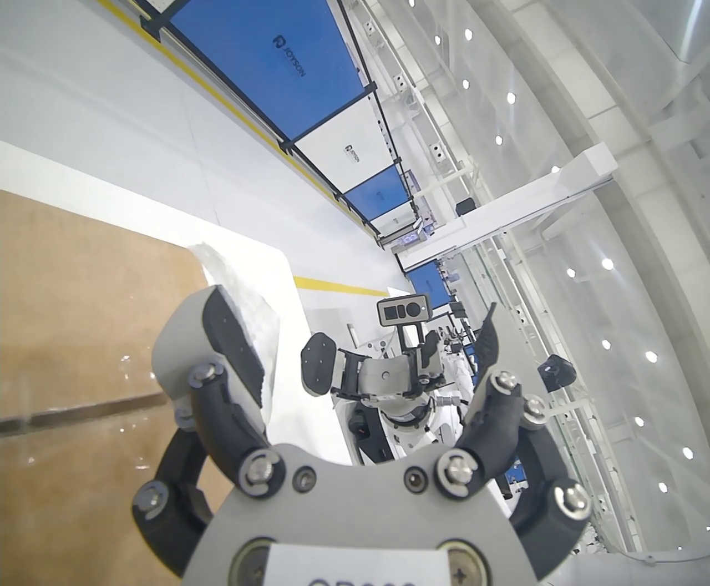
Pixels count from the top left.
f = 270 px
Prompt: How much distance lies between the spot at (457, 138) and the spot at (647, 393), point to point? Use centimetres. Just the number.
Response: 682.6

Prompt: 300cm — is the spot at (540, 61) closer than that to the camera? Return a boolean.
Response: false

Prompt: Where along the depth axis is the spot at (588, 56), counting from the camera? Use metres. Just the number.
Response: 3.966

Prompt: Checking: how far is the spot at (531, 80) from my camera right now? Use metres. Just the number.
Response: 4.685

